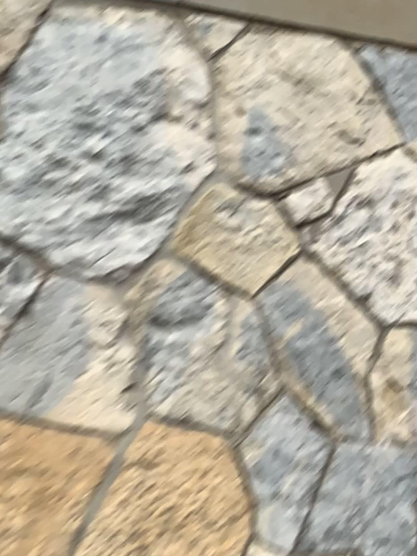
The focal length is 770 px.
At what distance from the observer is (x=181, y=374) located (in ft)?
5.47

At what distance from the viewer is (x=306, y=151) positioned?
6.00ft

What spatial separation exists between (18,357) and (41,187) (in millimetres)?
338

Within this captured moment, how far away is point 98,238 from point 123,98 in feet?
1.03

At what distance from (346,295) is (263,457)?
1.39ft

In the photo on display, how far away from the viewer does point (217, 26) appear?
176cm

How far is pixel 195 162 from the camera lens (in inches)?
67.4

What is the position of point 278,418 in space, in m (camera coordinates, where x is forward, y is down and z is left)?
(1.75, 0.31, -0.16)

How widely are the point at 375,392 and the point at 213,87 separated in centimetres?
82

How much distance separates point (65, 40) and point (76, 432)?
810 millimetres

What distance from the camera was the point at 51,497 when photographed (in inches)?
60.5

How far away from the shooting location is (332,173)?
185 cm

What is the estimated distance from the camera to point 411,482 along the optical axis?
188 cm

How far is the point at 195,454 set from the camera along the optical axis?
5.46ft

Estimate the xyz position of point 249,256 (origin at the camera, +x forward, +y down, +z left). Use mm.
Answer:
(1751, -50, -93)

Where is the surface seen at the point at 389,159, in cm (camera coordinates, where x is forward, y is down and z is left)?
(193, -30, -46)

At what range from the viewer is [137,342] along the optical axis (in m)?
1.63
